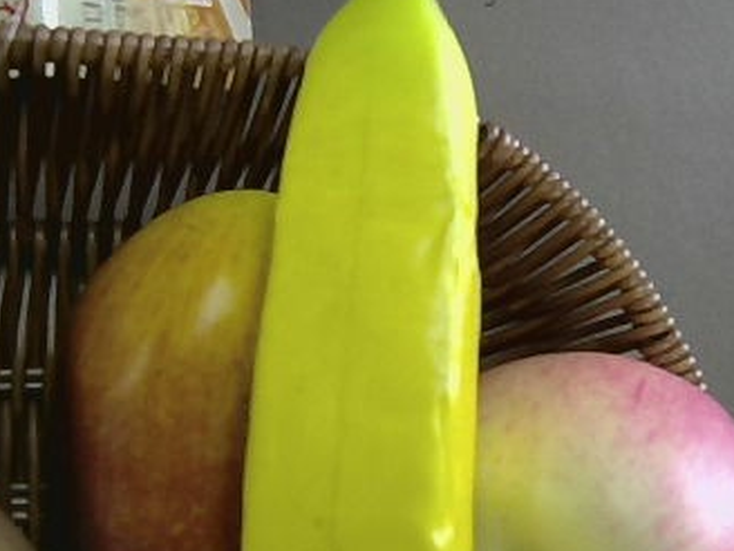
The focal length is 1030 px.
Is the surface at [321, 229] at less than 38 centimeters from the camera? yep
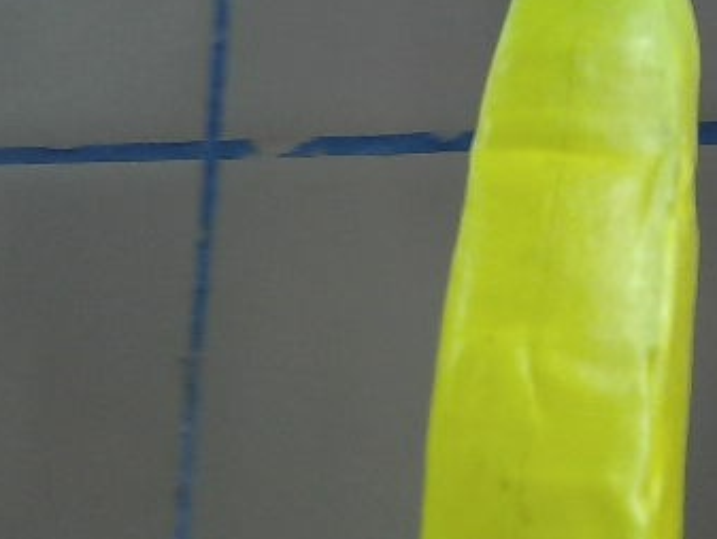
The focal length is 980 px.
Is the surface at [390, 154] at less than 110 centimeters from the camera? yep
